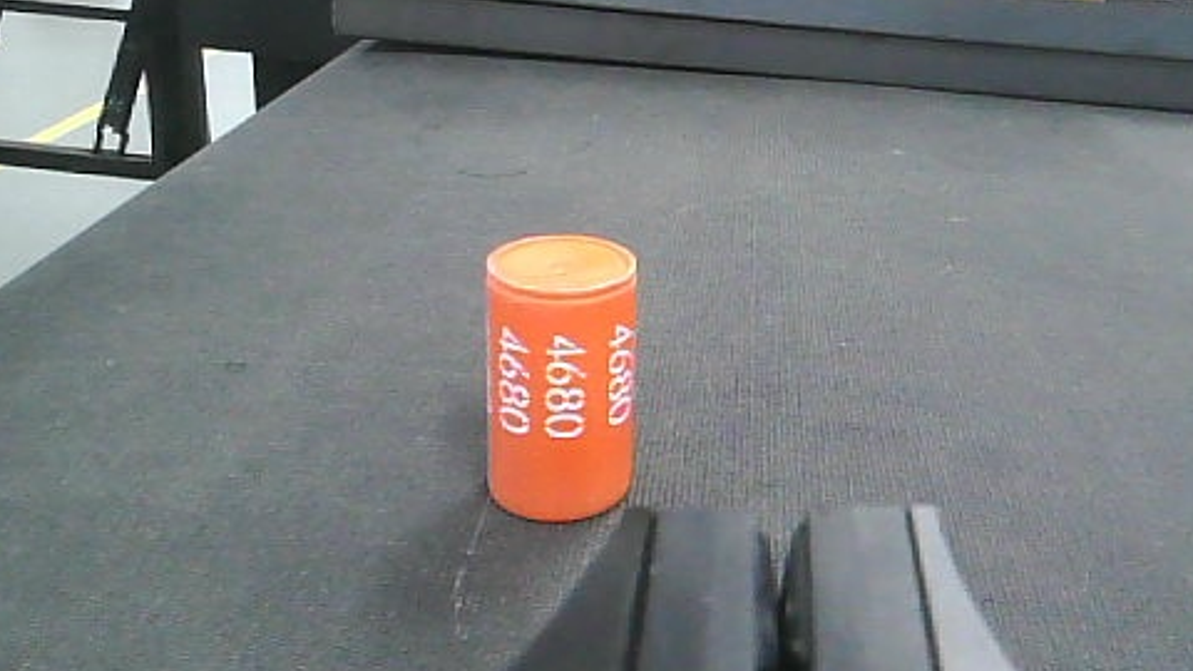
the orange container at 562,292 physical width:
1.8 in
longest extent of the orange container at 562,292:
3.5 in
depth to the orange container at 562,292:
14.3 in
